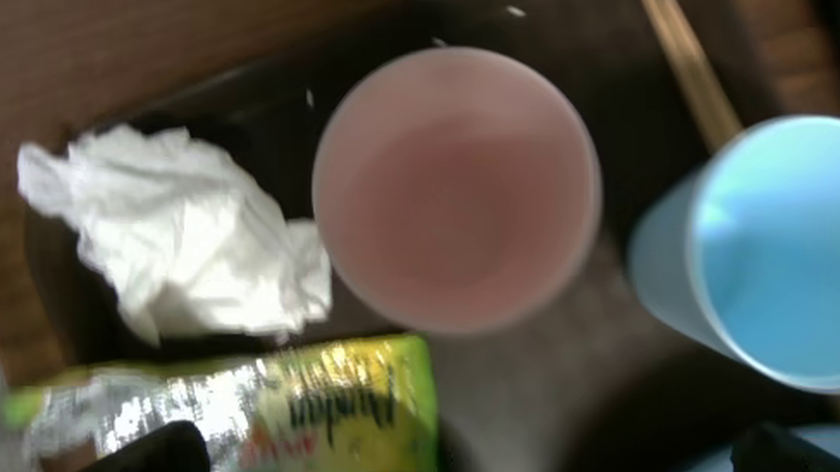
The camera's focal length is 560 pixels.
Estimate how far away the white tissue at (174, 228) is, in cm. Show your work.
Real size ≈ 7.7 cm
Edge pixels: (166, 131), (184, 337)
Size in pixels = √((184 - 166)² + (337 - 131)²) = 207 px
Distance from the camera = focal length × real size / size in pixels = 560 × 7.7 / 207 = 20.8 cm
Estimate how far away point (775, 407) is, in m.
0.234
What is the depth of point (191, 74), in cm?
23.0
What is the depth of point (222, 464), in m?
0.208
